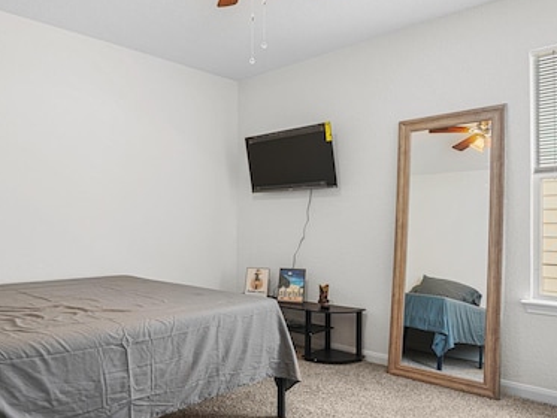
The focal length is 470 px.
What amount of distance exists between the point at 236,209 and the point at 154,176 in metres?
1.08

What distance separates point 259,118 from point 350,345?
2353mm

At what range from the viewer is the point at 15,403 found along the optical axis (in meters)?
1.50

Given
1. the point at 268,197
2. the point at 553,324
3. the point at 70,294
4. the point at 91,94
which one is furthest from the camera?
the point at 268,197

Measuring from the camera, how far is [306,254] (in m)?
4.39

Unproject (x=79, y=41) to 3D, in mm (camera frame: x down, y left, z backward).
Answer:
(-1364, 1616, -3637)

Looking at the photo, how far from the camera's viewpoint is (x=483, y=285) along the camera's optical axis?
336 centimetres

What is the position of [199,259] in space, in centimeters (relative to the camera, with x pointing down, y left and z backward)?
(50, 80, -456)

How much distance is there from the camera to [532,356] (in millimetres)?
3214

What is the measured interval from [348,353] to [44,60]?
3428 millimetres

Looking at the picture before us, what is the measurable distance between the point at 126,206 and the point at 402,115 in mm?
2392

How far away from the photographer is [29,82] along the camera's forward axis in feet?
10.9

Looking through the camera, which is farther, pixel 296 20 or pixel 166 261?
pixel 166 261

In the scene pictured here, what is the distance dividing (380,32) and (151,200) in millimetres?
2362

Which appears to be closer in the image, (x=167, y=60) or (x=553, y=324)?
(x=553, y=324)

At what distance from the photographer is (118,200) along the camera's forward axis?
3.88 meters

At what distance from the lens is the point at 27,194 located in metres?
3.27

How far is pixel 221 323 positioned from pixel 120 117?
239cm

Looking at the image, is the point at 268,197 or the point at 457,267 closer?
the point at 457,267

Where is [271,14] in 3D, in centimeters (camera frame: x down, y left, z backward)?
(-141, 7, -346)

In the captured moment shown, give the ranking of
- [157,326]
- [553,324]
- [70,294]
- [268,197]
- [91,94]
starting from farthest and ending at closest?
[268,197], [91,94], [553,324], [70,294], [157,326]

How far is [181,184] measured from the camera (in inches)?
174

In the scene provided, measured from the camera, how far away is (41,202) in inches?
132
